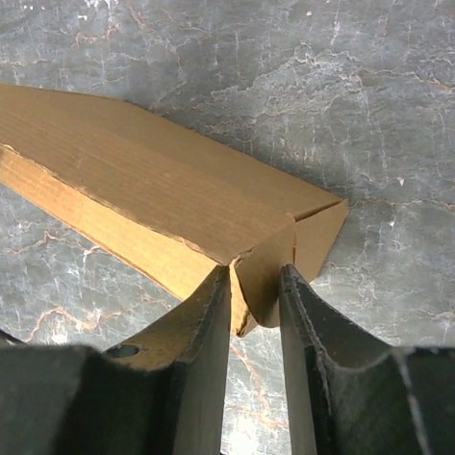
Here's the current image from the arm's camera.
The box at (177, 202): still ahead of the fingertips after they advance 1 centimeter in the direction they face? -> Yep
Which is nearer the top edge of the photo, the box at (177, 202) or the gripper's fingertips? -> The box at (177, 202)
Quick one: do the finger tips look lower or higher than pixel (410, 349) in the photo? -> Higher
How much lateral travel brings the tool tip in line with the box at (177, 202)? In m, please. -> 0.028 meters to the left
